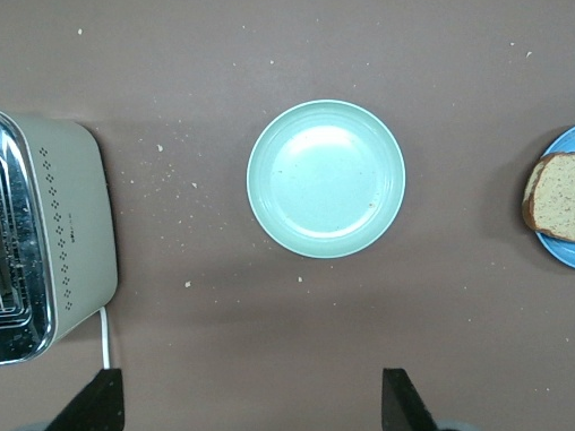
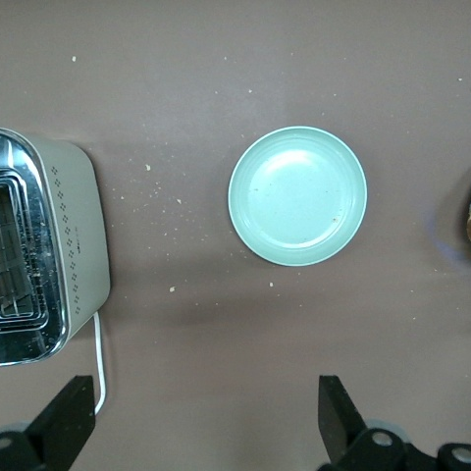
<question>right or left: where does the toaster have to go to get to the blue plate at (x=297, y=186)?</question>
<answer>right</answer>
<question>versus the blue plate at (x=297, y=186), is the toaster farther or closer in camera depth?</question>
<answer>closer</answer>
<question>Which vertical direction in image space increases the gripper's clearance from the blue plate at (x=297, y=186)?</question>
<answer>down</answer>
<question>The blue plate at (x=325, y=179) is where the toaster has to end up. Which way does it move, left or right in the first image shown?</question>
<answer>right</answer>
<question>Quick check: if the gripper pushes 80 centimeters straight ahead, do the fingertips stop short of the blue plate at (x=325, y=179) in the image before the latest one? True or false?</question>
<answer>false</answer>
